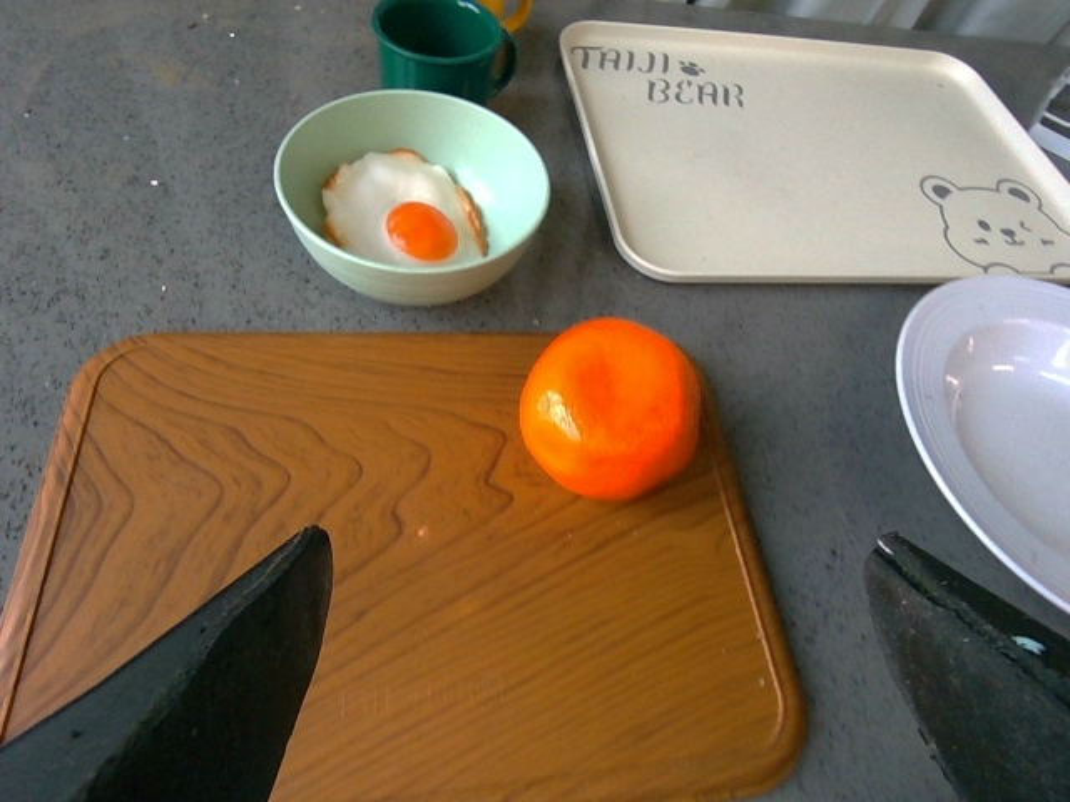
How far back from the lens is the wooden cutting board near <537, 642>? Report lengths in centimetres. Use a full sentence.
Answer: The range from the camera to the wooden cutting board near <537, 642> is 25.4 cm.
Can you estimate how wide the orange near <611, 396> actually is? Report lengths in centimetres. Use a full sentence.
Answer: The orange near <611, 396> is approximately 7.0 cm in width.
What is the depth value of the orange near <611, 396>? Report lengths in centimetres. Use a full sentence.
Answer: The orange near <611, 396> lies at roughly 25.1 cm from the camera.
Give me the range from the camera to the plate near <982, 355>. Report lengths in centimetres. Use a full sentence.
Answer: Along the camera's viewing axis, the plate near <982, 355> is 37.0 cm out.
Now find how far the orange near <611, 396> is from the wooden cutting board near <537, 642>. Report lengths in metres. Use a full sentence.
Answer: A string stretched from the wooden cutting board near <537, 642> to the orange near <611, 396> would measure 0.098 m.
